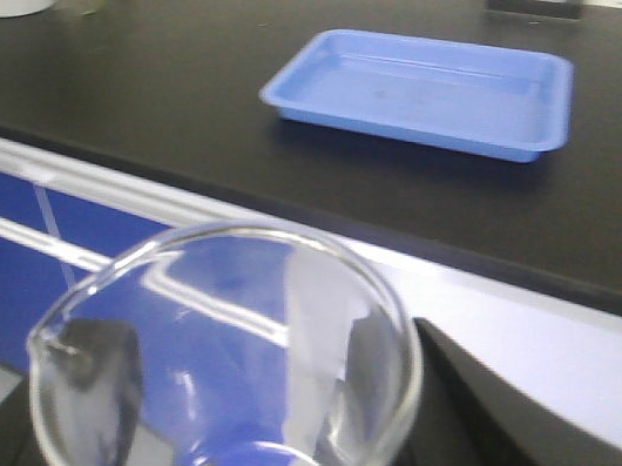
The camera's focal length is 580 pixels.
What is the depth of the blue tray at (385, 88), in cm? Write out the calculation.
Real span ≈ 33.1 cm
Endpoints: (278, 74), (568, 112)
Span in the image = √((568 − 278)² + (112 − 74)²) = 292 px
Depth = focal length × real span ÷ span in the image = 580 × 33.1 ÷ 292 = 65.7 cm
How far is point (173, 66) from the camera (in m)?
0.844
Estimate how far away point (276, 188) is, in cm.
58.4
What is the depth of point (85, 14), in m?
1.048
